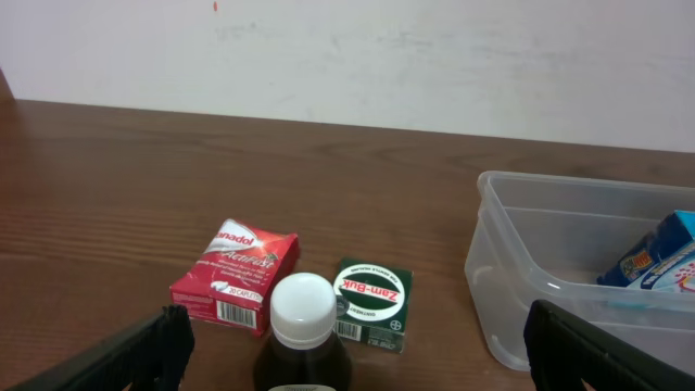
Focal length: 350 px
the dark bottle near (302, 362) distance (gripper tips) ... 8.5 cm
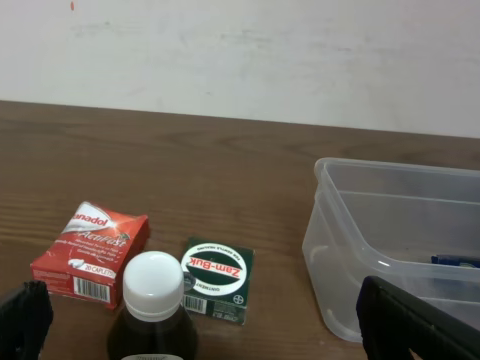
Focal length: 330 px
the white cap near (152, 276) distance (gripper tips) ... 6.8 cm
